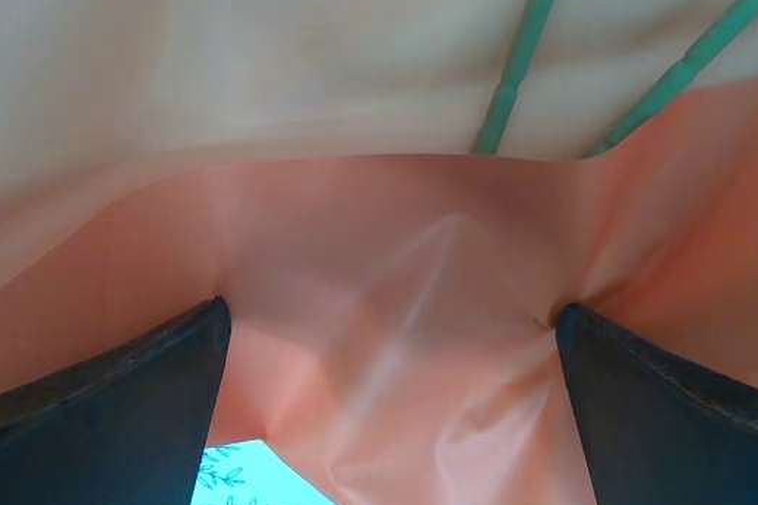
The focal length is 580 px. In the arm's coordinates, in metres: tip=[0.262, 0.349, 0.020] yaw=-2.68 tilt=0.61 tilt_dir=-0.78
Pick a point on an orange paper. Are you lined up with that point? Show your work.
Orange paper: at (392, 287)
Spot straight below the gripper: (391, 315)
Error right in the image ≈ 0.000 m
Error up in the image ≈ 0.008 m
Image right, in the arm's axes = (cos(yaw), sin(yaw)) = (cos(-2.68), sin(-2.68)) = (-0.895, -0.445)
Image up, in the arm's axes = (-sin(yaw), cos(yaw)) = (0.445, -0.895)
Move = error right · image right + error up · image up = 0.000 · (-0.895, -0.445) + 0.008 · (0.445, -0.895) = (0.004, -0.007) m
Goal = tip + move = (0.262, 0.349) + (0.004, -0.007) = (0.266, 0.342) m
Distance to move = √(0.004² + (-0.007)²) = 0.008 m
Lined up (within 0.02 m)? 0.008 < 0.02, so yes
